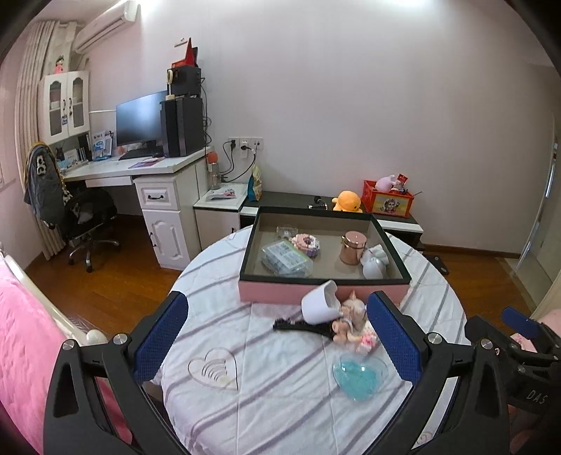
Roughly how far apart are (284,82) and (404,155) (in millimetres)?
980

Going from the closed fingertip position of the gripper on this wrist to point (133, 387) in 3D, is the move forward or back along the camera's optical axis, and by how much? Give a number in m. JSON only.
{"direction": "back", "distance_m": 0.091}

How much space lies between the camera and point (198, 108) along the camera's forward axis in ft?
3.852

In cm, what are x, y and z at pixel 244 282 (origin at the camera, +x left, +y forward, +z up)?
(4.6, 31.4, -7.8)

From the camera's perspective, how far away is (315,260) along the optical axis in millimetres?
424

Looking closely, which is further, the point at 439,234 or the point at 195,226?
the point at 439,234

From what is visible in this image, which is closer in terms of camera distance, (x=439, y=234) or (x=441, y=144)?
(x=441, y=144)

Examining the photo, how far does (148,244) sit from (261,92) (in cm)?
146.6

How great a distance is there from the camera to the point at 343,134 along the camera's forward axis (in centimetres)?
130.0

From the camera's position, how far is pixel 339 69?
107.1 centimetres

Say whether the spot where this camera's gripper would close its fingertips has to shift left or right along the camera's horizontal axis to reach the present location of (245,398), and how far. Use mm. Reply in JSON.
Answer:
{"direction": "left", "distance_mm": 35}

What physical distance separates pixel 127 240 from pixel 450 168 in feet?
9.213

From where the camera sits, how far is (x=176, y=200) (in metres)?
1.089

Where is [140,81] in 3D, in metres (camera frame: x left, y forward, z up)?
(1.103, 1.181, 1.221)

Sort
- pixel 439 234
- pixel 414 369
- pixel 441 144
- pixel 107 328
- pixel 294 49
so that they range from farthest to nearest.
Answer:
pixel 439 234
pixel 441 144
pixel 294 49
pixel 107 328
pixel 414 369

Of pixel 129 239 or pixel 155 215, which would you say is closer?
pixel 155 215

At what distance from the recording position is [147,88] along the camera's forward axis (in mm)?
1218

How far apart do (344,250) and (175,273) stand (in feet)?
4.155

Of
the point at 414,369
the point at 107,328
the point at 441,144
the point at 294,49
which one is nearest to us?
the point at 414,369

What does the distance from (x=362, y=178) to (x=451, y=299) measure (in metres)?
1.261

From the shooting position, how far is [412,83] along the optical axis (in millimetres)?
1013

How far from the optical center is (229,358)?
243 mm

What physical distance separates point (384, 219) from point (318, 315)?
1.185 metres

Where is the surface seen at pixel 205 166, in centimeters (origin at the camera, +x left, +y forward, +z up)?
(47.3, 136.4, 43.3)

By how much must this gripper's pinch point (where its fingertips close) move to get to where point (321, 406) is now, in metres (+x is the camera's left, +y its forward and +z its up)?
(-0.055, 0.056, -0.173)

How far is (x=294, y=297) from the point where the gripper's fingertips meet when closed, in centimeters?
20.5

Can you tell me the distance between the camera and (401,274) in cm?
32.8
